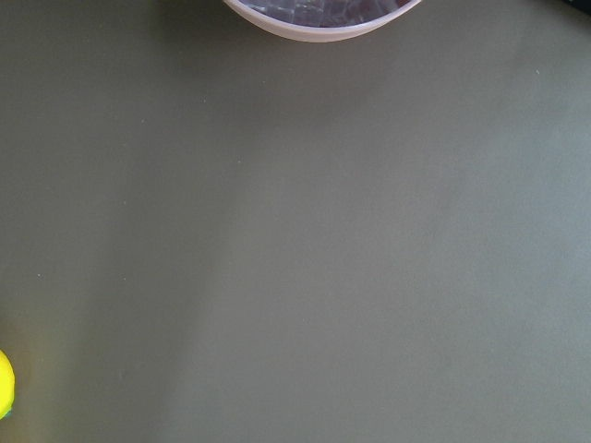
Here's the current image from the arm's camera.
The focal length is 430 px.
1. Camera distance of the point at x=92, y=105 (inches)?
13.9 inches
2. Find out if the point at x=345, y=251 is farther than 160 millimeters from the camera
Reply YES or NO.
YES
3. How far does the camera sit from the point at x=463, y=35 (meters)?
0.365 meters
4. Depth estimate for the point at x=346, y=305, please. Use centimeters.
37.7 centimeters
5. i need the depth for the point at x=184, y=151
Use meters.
0.359 meters
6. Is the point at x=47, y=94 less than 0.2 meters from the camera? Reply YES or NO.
NO
